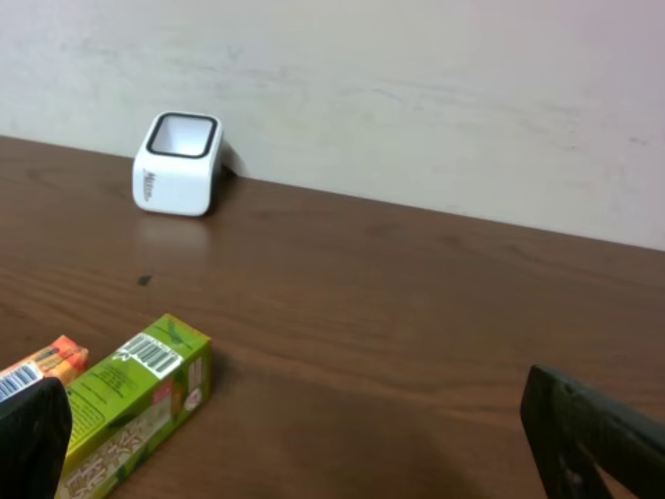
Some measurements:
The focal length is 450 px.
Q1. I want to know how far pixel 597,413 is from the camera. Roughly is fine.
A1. 0.08 meters

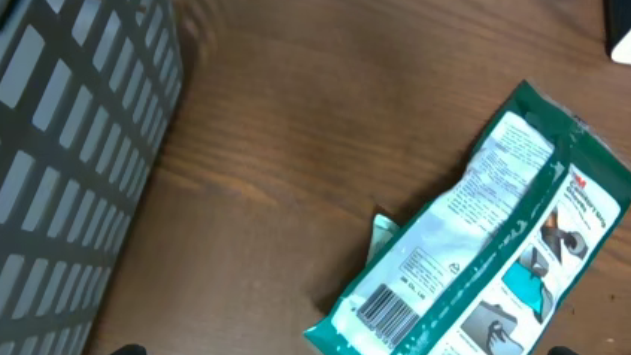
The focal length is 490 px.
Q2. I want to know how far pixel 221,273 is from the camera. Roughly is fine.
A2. 0.38 meters

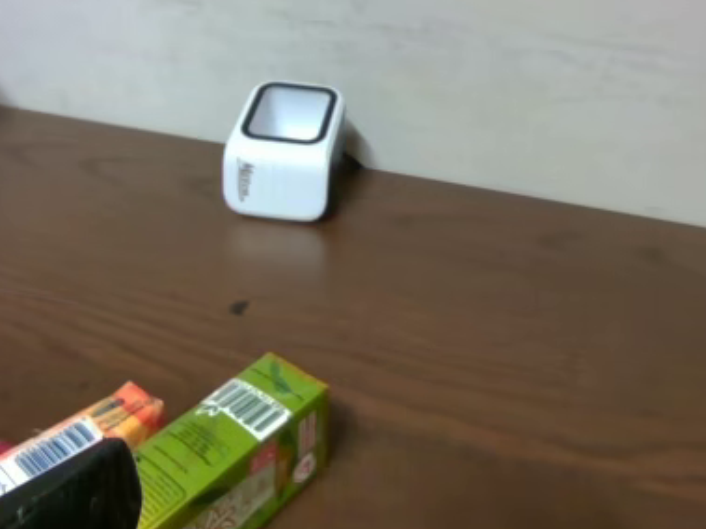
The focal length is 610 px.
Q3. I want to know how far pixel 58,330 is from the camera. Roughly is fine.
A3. 0.39 meters

